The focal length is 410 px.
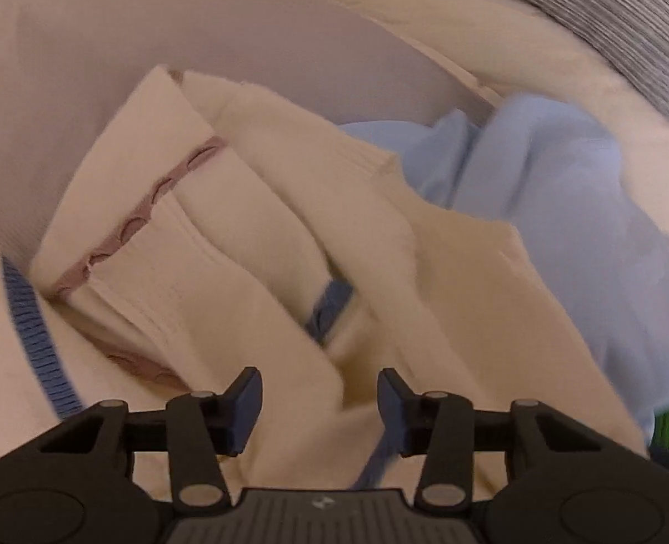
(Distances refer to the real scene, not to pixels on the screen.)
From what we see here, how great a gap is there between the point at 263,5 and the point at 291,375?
33.0 centimetres

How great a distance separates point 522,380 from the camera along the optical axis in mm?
165

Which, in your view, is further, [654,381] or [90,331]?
[90,331]

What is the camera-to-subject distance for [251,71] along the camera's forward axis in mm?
292

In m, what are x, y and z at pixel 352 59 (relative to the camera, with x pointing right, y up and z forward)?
(0.016, 0.181, 0.322)

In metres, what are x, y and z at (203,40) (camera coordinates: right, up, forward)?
(-0.108, 0.194, 0.297)

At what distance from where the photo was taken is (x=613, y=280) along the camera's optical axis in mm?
190

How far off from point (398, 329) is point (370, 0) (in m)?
0.34

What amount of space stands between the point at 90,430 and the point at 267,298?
5.74 inches

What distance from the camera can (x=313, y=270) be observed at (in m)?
0.22

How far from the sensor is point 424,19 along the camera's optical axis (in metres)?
0.35

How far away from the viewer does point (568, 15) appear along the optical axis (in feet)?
0.98

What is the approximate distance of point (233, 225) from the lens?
9.08 inches

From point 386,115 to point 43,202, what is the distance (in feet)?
0.84

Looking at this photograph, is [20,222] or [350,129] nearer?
[20,222]

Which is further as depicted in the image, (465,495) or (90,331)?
(90,331)

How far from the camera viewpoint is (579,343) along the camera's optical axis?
162mm

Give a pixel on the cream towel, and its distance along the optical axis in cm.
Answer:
(278, 232), 22.7 cm
